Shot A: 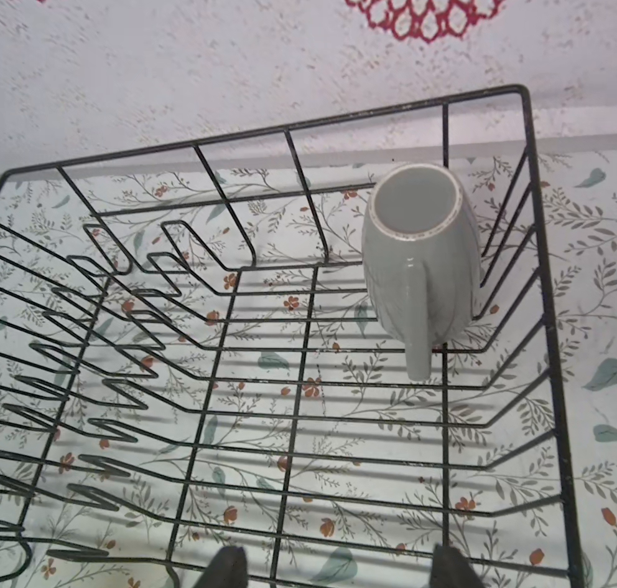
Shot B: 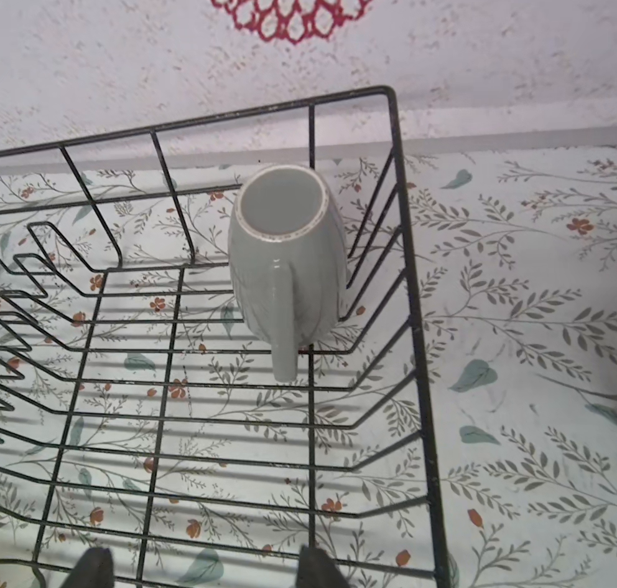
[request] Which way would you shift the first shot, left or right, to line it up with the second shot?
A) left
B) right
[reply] A
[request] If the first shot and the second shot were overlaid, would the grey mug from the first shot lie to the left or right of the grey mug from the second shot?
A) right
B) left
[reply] A
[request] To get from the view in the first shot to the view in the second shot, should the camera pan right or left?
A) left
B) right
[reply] B
